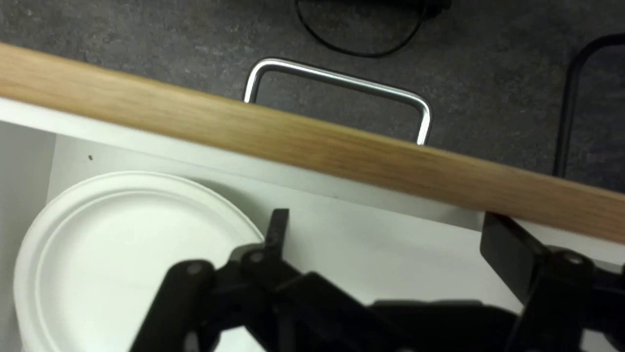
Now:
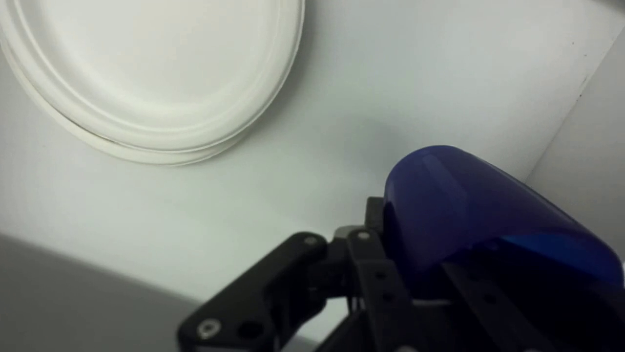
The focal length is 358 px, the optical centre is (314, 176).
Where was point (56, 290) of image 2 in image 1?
out of view
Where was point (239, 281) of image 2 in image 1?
on the gripper
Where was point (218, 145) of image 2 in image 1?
hidden
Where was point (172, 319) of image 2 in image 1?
out of view
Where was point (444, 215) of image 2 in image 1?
moved
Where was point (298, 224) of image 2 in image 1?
hidden
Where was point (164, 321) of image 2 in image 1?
out of view
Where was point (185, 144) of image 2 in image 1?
hidden
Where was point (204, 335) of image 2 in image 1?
on the gripper
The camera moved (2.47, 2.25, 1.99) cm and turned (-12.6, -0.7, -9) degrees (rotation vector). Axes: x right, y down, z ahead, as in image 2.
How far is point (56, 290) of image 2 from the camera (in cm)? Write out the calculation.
Same point in image 1: out of view, so can't triangulate
Depth by eye ≈ 29.5 cm
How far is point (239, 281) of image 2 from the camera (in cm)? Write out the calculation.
Same point in image 1: it moves with the camera, so can't triangulate
Depth by eye ≈ 10.3 cm
